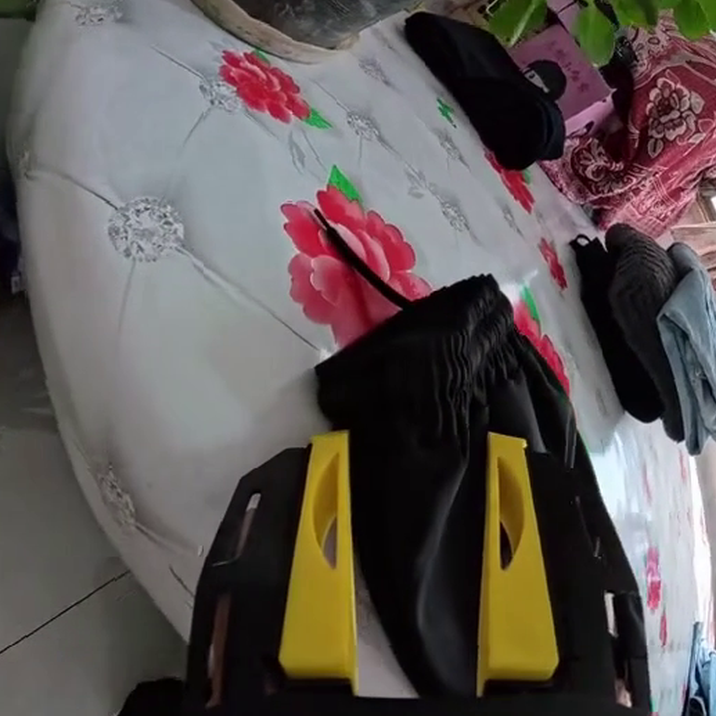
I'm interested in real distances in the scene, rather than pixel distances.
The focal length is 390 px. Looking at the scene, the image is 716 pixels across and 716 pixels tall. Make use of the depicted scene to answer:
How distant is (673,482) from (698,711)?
79.0 centimetres

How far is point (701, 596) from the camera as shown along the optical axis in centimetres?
95.0

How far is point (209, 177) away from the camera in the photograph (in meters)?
0.198

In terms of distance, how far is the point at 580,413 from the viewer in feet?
1.418

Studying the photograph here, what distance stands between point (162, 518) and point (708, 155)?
1589 millimetres

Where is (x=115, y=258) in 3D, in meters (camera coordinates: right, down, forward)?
(-0.107, -0.047, 0.157)

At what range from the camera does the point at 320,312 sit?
215 millimetres

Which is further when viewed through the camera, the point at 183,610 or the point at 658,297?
the point at 658,297

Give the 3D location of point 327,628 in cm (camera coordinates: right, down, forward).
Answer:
(-0.7, 4.9, 6.0)

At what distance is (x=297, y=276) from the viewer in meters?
0.213

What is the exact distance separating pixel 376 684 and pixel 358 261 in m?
0.243

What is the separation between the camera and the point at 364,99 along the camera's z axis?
1.138 ft

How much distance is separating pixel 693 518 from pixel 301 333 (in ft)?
5.342

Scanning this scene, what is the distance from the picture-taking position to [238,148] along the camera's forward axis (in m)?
0.219

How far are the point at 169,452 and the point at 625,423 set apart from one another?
2.337 feet

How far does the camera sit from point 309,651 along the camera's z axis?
0.184ft

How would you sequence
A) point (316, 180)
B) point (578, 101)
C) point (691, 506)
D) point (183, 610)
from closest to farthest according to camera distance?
point (183, 610)
point (316, 180)
point (578, 101)
point (691, 506)

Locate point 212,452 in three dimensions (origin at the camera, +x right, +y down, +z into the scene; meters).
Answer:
(-0.062, 0.037, 0.156)

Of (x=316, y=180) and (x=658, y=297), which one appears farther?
(x=658, y=297)

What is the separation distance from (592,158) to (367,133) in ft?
2.377

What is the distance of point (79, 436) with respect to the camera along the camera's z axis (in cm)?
15.2

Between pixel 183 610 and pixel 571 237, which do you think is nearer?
pixel 183 610

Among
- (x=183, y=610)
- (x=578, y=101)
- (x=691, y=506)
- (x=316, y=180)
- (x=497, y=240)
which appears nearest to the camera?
(x=183, y=610)
